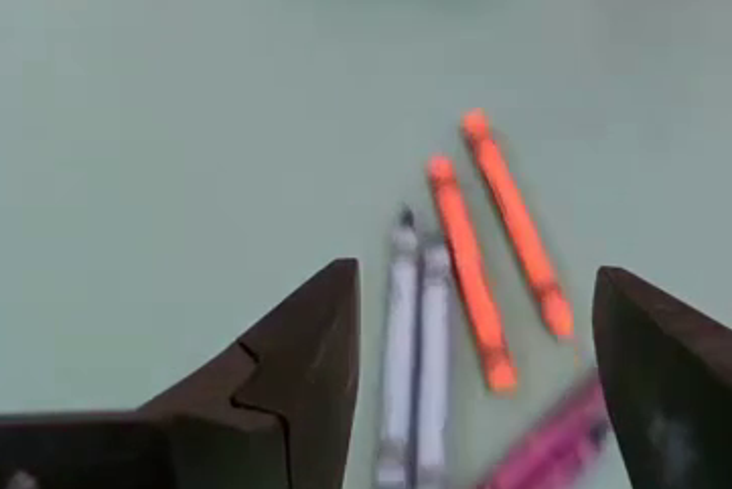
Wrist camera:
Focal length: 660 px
[request] To set a cup down right next to the purple crayon @ (536, 475), which side of the image should it go on, left or right?
[reply] right
[request] Trimming the image upward from its lower edge, which of the grey crayon @ (400, 325) or the purple crayon @ (536, 475) is the last to be trimmed off?
[reply] the grey crayon
[request] Looking from the camera, where would a wedge on the grey crayon @ (400, 325) stop it from drifting sideways into the purple crayon @ (536, 475), left or right?
[reply] right
